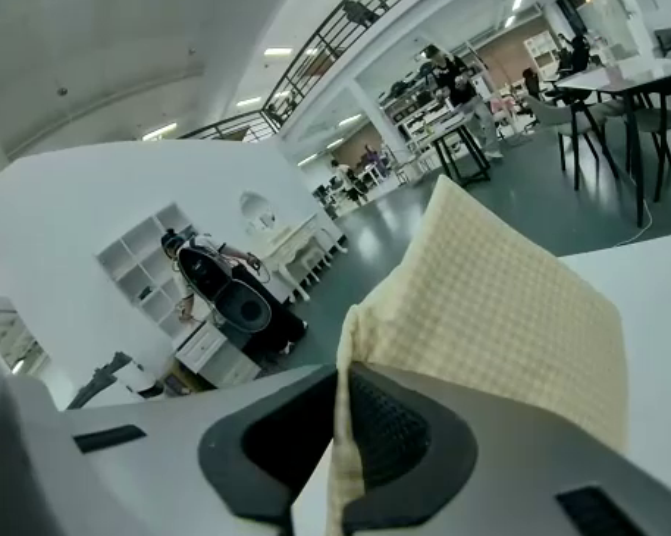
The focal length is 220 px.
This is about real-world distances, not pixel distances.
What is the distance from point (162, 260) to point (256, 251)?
1115 millimetres

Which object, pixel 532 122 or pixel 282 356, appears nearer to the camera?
pixel 282 356

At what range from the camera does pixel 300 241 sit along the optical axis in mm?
2889

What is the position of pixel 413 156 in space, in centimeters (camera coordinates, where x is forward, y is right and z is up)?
(383.2, 149.6, 214.3)

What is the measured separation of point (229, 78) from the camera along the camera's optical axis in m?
4.915

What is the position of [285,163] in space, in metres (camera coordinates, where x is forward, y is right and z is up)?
(3.540, -0.869, 1.777)

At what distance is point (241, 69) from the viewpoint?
4674mm

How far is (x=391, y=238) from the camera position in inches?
108.70

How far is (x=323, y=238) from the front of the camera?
345.3cm

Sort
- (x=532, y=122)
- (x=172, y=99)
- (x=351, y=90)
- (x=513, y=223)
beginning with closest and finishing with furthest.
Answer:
(x=513, y=223)
(x=532, y=122)
(x=351, y=90)
(x=172, y=99)

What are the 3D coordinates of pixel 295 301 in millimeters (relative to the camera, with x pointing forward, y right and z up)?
(3055, -548, -470)

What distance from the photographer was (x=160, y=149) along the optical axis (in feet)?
7.098

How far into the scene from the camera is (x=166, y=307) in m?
1.975

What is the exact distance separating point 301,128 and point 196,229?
12.481 ft

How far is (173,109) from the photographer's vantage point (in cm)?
507.6

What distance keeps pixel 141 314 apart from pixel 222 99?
7.172 meters

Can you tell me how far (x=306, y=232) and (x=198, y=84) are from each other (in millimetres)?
6526

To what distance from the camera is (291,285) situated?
305.1 cm

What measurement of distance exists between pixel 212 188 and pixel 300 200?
140.9 centimetres

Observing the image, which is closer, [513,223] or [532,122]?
[513,223]

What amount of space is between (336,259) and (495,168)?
2.598 meters

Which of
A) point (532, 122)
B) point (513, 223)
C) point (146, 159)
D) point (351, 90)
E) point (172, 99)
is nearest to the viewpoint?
point (513, 223)
